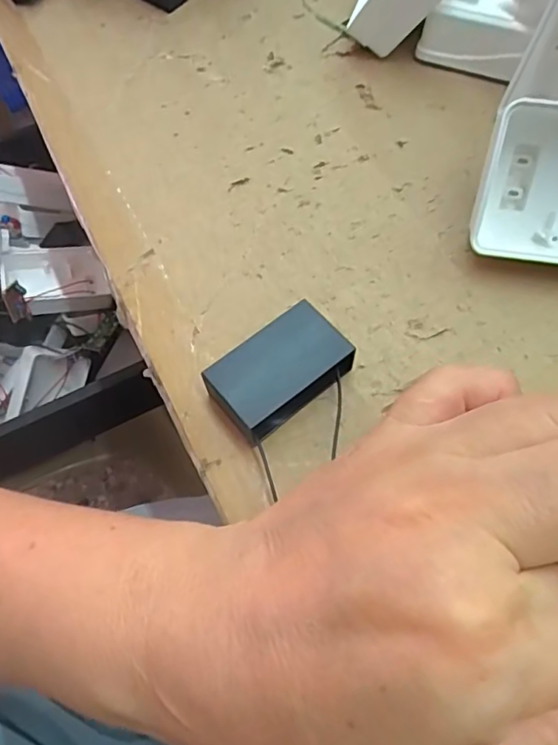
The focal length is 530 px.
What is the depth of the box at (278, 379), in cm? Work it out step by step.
Opposite edges: (225, 412), (334, 327)
Actual size: about 5.0 cm
Size in pixels = sqrt((334 - 225)^2 + (412 - 327)^2) = 138 px
Distance = focal length * actual size / size in pixels = 530 * 5.0 / 138 = 19.2 cm
